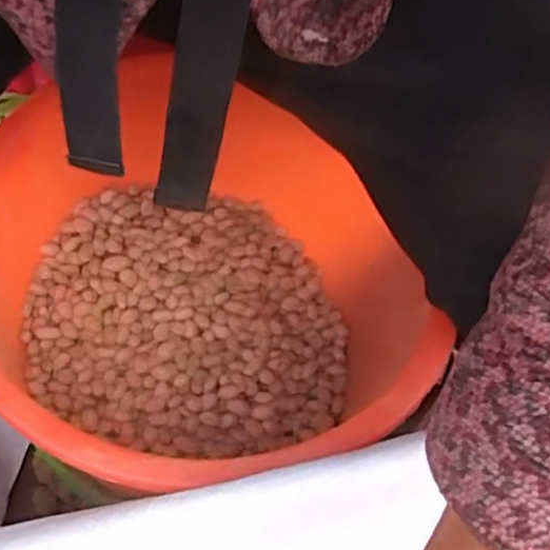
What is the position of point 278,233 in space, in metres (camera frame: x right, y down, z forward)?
(-0.001, -0.034, 0.572)

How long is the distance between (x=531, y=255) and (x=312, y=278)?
344 mm

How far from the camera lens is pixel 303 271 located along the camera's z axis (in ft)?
1.843

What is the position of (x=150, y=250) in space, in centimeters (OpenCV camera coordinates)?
(-9.6, -1.9, 50.5)

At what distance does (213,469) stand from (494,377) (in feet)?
0.519

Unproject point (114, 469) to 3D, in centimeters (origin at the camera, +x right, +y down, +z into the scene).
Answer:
(-7.8, 9.3, 31.8)

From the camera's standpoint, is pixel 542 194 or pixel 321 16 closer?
pixel 542 194

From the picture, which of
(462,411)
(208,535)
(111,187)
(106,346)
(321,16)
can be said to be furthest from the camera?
(111,187)

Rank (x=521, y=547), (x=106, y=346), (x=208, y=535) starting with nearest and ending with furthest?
(x=521, y=547) → (x=208, y=535) → (x=106, y=346)

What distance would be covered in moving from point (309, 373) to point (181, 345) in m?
0.112

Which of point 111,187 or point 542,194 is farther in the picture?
point 111,187

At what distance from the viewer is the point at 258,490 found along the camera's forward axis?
32.2cm

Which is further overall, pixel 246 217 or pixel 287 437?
pixel 246 217

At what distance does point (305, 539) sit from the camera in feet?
1.074

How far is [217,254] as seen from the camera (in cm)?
53.3

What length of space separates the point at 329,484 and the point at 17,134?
0.951 feet

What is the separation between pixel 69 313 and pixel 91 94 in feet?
0.667

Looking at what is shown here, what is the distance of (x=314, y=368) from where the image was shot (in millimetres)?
543

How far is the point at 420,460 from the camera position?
12.88 inches

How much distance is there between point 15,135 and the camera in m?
0.426

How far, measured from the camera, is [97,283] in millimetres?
480

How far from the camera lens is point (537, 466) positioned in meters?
0.193

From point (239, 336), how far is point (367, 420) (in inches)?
6.66
